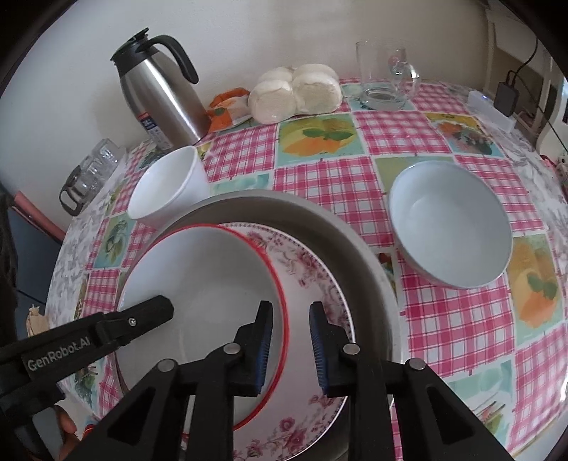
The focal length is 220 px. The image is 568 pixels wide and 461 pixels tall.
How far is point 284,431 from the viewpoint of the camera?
0.105 m

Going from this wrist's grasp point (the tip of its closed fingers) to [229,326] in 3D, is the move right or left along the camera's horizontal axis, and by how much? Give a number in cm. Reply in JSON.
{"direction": "left", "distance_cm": 4.3}

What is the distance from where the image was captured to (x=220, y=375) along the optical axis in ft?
0.209

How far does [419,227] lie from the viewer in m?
0.159

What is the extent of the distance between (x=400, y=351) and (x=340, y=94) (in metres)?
0.344

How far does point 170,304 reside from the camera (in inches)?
5.36

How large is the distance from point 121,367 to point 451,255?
249mm

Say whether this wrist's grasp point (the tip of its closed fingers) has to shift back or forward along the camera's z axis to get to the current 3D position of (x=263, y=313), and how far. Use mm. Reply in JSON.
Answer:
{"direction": "back", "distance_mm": 31}

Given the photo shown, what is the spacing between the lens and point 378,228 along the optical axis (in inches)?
7.76

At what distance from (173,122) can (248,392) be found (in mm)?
430

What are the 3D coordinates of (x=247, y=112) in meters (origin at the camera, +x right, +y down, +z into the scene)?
(-0.072, -0.243, 0.326)

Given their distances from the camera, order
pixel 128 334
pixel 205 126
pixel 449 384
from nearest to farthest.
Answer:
pixel 128 334 < pixel 449 384 < pixel 205 126

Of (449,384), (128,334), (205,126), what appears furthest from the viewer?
(205,126)

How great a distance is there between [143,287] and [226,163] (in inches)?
9.28

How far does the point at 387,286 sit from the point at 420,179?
4.29 inches

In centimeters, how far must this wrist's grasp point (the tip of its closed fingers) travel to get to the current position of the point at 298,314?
2.3

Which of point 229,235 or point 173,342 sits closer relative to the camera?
point 229,235

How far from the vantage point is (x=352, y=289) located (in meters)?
0.125

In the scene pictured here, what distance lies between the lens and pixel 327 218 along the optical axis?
0.475 feet

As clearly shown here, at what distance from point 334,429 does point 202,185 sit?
26.8 cm

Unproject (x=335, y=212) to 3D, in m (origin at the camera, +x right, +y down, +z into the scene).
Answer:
(0.048, -0.038, 0.216)

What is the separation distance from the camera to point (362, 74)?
254mm

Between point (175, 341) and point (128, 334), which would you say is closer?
point (128, 334)

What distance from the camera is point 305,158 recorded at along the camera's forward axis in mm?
262

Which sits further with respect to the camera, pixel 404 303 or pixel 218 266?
pixel 404 303

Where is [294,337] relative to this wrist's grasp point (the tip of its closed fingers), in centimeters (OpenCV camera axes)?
(0.4, 2.4, 1.3)

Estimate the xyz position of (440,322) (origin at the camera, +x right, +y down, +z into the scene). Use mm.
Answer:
(129, 61, 144)
